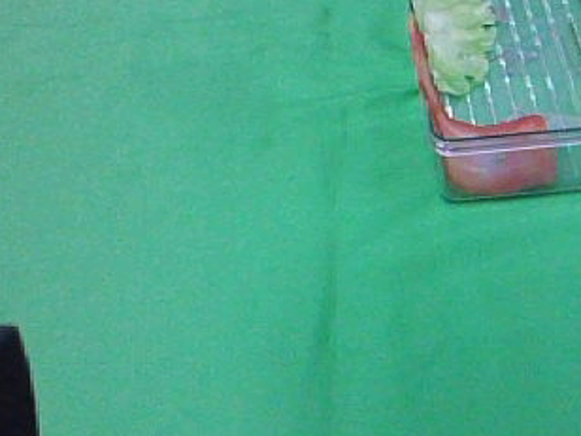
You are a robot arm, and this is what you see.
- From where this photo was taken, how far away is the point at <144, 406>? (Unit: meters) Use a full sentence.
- From the viewpoint of this photo, the point at <144, 406> is 0.398 m away.
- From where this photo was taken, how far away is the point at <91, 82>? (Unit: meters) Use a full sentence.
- From the viewpoint of this photo, the point at <91, 82> is 0.514 m away.
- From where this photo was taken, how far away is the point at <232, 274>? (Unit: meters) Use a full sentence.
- From the viewpoint of this photo, the point at <232, 274> is 0.430 m away.
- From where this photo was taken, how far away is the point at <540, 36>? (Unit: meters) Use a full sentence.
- From the viewpoint of this photo, the point at <540, 36> is 0.496 m away.
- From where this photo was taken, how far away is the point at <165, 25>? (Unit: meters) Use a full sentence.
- From the viewpoint of this photo, the point at <165, 25> is 0.534 m away.
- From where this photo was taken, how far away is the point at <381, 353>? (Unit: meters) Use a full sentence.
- From the viewpoint of this photo, the point at <381, 353> is 0.397 m away.
